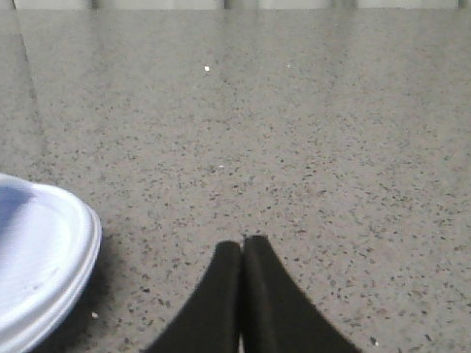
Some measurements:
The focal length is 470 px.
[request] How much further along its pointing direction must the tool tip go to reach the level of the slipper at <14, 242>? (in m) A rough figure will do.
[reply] The slipper at <14, 242>: 0.08 meters.
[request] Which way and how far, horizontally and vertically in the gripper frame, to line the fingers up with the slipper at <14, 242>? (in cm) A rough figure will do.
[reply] Shift 10 centimeters to the left and 4 centimeters down.
